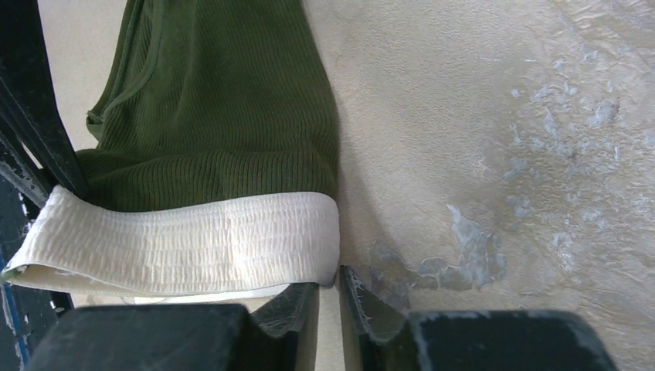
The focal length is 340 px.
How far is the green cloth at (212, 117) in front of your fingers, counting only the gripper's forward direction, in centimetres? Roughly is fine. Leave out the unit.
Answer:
7
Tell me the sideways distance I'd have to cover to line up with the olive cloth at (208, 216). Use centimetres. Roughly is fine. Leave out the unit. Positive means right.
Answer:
-5
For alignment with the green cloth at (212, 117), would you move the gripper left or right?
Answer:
left
